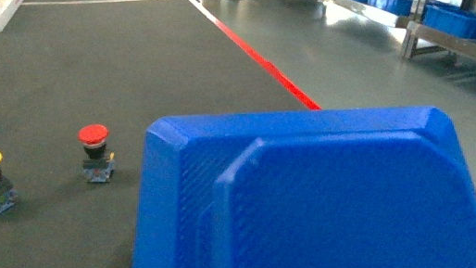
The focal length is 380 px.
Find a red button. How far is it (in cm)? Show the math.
Position in the image: (94, 134)
Opposite edges: (80, 138), (107, 129)
Apparent size = √((107 − 80)² + (138 − 129)²) = 28 px
True size ≈ 3.5 cm
Distance from the camera = focal length × true size / apparent size = 380 × 3.5 / 28 = 47.5 cm
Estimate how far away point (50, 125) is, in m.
0.648
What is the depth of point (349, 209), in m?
0.064
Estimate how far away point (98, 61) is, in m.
0.908
